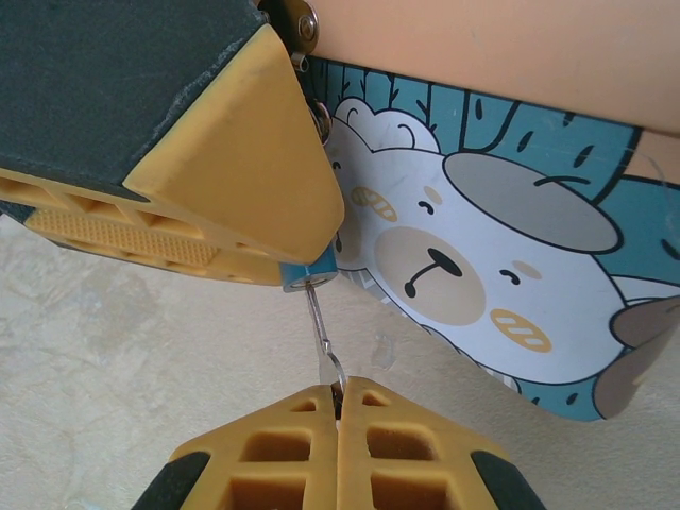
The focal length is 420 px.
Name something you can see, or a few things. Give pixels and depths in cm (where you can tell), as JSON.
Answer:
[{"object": "thin metal key", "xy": [321, 330]}, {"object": "bear-printed tin", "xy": [478, 267]}, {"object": "padlock", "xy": [309, 278], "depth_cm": 9.9}]

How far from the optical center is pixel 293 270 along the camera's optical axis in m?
0.096

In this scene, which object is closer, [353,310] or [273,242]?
[273,242]

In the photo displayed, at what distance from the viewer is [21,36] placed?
0.193 ft

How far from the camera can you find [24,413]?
20.6 centimetres

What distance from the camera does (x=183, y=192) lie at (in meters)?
0.065

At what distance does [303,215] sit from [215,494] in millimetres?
52

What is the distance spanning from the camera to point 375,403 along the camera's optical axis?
0.271ft

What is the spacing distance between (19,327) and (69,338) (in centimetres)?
4.7

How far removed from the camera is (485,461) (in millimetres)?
62

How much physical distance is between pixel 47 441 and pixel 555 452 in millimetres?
212

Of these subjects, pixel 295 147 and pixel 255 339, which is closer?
pixel 295 147

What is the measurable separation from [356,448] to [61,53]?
0.075 m

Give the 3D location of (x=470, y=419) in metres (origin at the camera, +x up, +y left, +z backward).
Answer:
(-0.056, -0.044, -0.139)

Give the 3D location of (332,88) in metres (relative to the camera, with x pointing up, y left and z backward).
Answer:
(0.037, 0.001, -0.094)

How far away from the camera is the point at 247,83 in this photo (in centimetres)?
7.0

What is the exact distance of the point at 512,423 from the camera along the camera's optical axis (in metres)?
0.134

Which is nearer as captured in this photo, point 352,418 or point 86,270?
point 352,418
